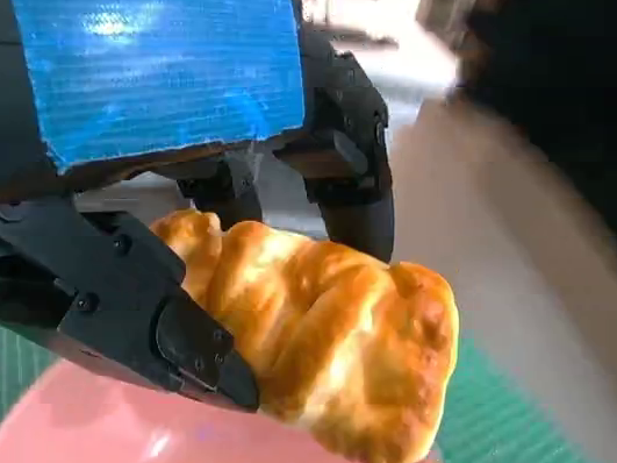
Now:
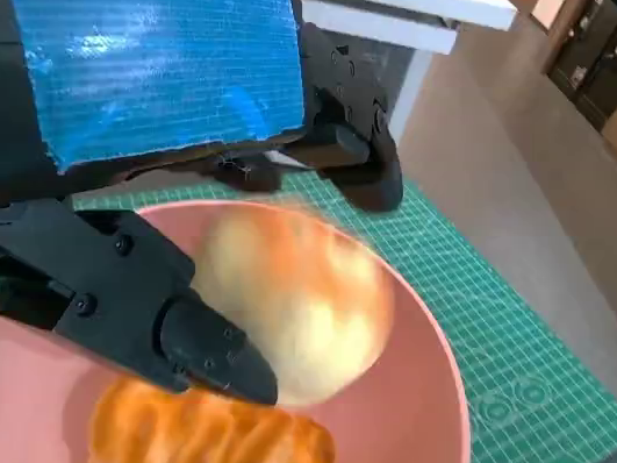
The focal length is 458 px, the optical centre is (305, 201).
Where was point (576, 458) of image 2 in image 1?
out of view
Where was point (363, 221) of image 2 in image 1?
hidden
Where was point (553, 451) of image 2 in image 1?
out of view
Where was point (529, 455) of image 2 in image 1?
out of view
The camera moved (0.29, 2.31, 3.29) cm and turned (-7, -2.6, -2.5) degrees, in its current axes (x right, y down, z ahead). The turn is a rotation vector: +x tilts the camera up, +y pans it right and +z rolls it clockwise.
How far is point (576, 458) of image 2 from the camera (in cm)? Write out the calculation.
In image 1: out of view, so can't triangulate
Estimated depth ≈ 28.1 cm
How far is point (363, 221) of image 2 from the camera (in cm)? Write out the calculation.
In image 1: hidden, so can't triangulate
Estimated depth ≈ 42.7 cm
